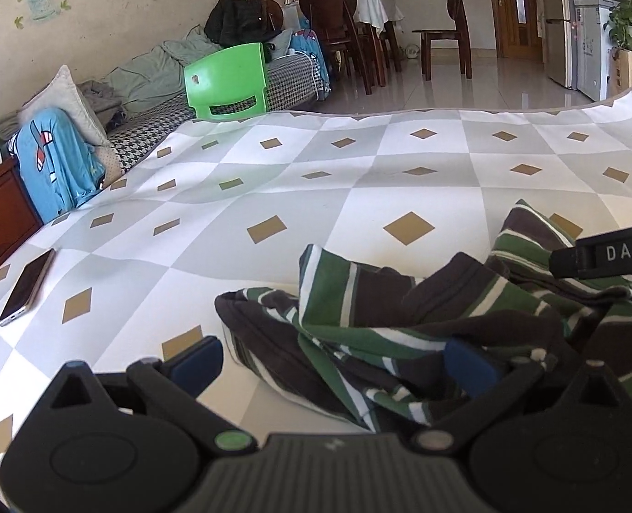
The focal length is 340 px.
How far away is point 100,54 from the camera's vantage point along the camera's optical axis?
118.3 centimetres

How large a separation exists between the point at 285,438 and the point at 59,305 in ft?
1.388

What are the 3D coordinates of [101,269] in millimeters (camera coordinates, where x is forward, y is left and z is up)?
(392, 287, -17)

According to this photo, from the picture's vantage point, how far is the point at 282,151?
2.396 ft

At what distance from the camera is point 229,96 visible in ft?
3.111

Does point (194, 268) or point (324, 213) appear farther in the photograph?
point (324, 213)

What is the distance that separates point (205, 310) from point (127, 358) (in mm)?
93

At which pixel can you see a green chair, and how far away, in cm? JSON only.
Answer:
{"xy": [228, 81], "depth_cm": 91.8}

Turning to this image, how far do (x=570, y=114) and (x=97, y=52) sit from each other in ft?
6.113

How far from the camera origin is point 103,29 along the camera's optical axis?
3.776 feet

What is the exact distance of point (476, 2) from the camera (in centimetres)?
311.4

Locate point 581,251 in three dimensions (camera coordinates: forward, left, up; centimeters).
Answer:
(12.5, -12.4, 0.3)

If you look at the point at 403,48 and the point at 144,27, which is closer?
the point at 144,27

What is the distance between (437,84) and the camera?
7.336ft

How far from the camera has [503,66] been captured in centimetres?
272.1

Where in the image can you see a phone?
(27, 287)

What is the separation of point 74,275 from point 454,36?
2.901 m

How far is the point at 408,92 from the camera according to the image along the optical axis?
84.26 inches

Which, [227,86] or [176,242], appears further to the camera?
[227,86]
